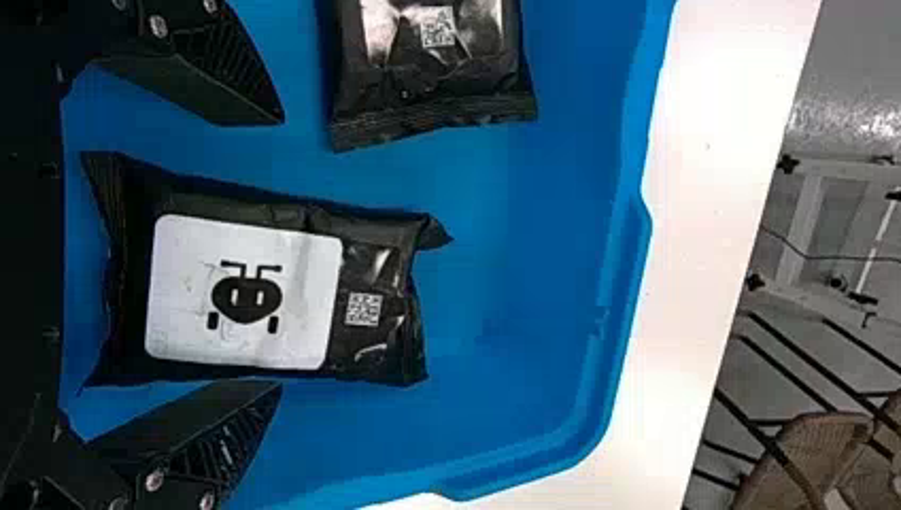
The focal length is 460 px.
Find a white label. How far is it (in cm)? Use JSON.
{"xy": [243, 279], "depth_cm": 17.4}
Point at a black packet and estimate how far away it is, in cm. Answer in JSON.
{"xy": [190, 294], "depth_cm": 16.9}
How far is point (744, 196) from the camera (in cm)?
31.3
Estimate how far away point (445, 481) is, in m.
0.191
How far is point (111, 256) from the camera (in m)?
0.160
